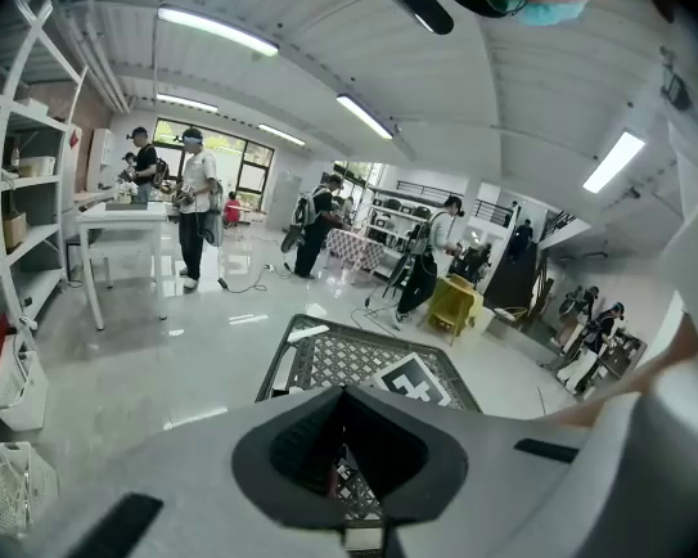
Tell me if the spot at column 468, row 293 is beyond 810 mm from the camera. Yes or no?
yes

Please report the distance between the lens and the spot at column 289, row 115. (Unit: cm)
343.1 cm

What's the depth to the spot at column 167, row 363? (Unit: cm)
84.6 cm

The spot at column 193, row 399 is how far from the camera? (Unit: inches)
29.3 in

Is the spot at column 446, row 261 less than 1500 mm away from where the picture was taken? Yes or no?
no

